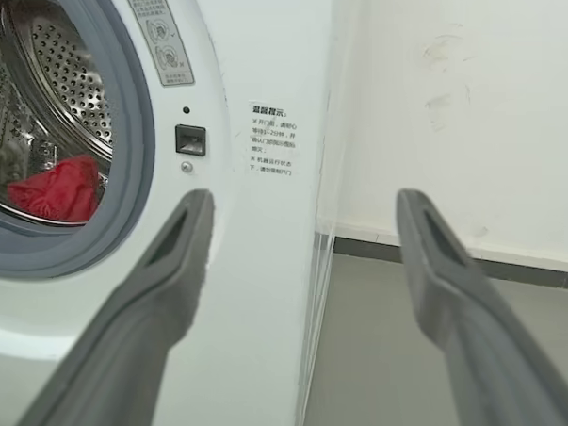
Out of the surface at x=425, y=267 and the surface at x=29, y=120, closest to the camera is the surface at x=425, y=267.
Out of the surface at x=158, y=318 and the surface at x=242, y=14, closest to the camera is the surface at x=158, y=318.
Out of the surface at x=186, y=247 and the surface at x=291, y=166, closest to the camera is the surface at x=186, y=247.
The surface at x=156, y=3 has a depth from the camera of 301mm.
